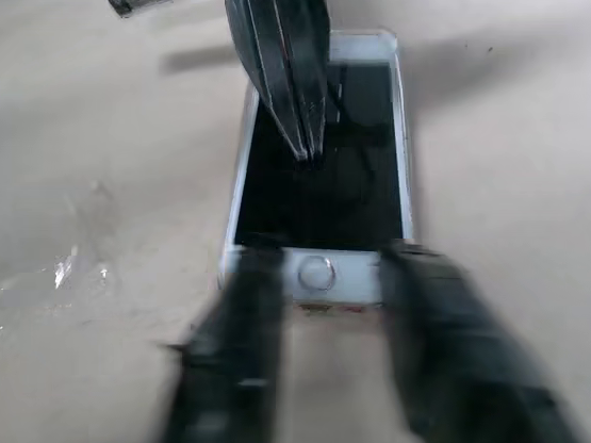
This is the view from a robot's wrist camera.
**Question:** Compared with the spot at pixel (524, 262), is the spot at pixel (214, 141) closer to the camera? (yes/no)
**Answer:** No.

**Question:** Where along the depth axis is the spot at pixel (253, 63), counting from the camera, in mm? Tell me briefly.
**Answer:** Close to 129 mm.

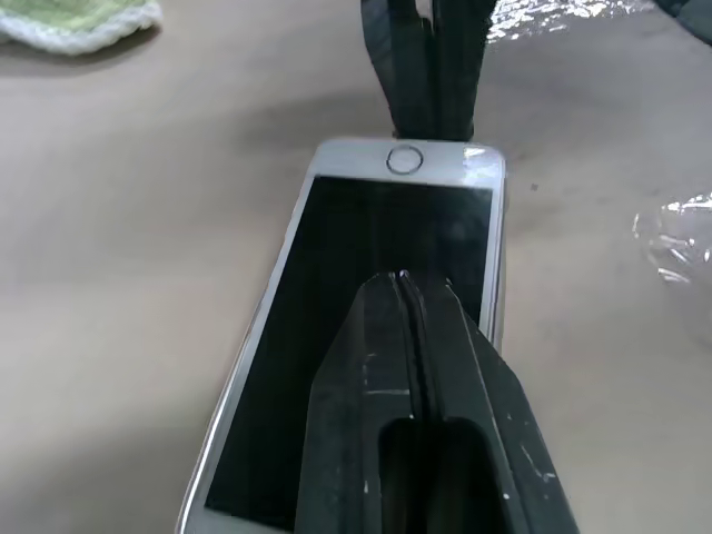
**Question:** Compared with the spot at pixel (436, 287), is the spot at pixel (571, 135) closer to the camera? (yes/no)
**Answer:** No.

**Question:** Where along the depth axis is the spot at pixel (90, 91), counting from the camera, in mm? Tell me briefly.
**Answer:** Close to 185 mm.

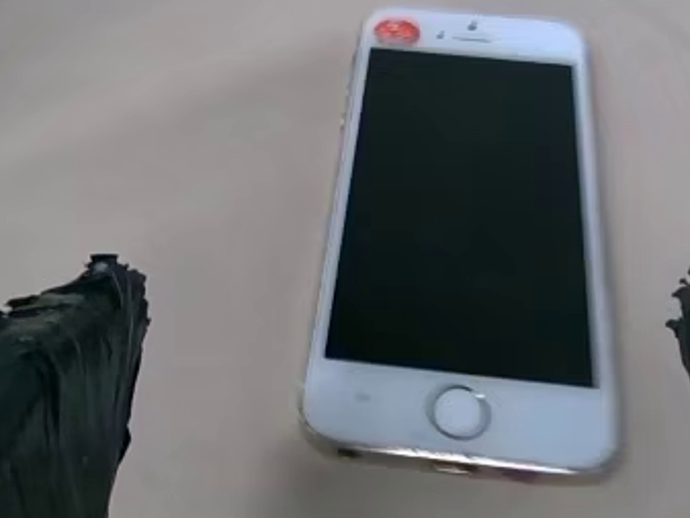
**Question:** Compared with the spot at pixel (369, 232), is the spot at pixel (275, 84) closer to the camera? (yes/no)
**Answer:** No.

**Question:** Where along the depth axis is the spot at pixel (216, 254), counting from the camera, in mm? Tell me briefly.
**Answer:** Close to 161 mm.

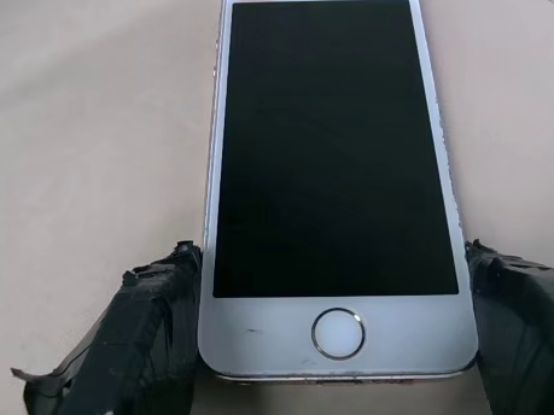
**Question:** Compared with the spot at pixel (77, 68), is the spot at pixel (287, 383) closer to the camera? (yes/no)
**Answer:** Yes.

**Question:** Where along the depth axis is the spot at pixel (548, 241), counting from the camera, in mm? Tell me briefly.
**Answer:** Close to 94 mm.

